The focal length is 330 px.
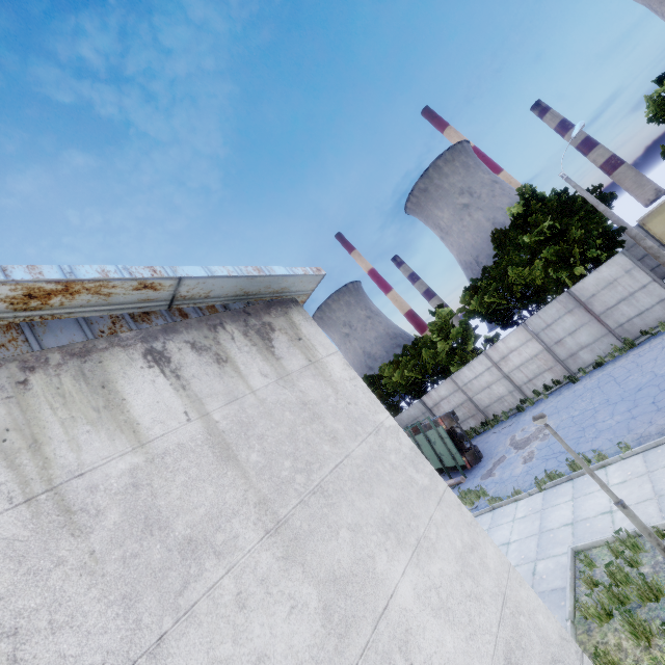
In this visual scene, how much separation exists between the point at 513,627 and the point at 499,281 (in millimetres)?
21479

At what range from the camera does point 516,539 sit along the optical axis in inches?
384

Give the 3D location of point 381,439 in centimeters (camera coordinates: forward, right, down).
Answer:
(504, 75, 162)

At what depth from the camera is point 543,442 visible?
13.9 meters

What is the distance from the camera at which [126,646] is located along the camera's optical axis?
232 cm

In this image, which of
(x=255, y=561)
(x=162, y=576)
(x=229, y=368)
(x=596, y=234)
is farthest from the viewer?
(x=596, y=234)

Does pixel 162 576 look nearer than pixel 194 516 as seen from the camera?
Yes

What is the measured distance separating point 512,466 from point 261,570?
46.2 ft

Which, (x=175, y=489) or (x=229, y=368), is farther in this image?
(x=229, y=368)

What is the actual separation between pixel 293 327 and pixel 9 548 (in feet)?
12.9

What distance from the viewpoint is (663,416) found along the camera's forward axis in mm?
9898

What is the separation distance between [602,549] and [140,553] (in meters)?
9.48

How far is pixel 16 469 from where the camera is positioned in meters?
2.59

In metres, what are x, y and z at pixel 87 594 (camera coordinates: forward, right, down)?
(2.38, -1.75, 1.88)

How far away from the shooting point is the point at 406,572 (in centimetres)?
387

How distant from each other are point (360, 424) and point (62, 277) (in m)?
3.97

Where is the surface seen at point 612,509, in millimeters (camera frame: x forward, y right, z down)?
(8211, 6915, 4375)

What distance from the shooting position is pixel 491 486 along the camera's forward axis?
13.7 m

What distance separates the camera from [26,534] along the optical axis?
7.88 feet

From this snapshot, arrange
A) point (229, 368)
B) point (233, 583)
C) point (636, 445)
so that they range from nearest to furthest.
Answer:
point (233, 583) < point (229, 368) < point (636, 445)

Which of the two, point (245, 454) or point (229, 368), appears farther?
point (229, 368)

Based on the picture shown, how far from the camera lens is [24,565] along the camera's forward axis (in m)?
2.30

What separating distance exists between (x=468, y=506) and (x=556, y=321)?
11211mm
